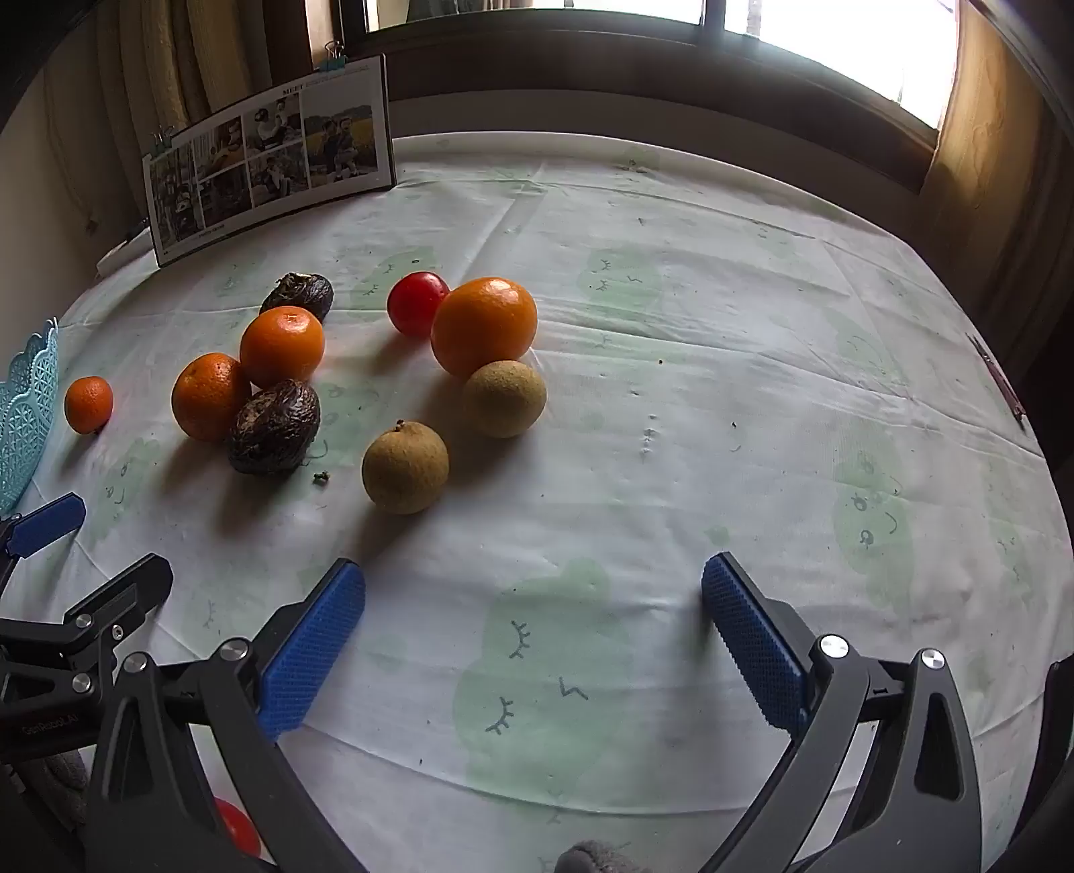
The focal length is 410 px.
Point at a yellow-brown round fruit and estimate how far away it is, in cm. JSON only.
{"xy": [404, 465], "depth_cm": 11.1}
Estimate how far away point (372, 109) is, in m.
0.258
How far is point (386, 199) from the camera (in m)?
0.288
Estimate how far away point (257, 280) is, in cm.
22.3
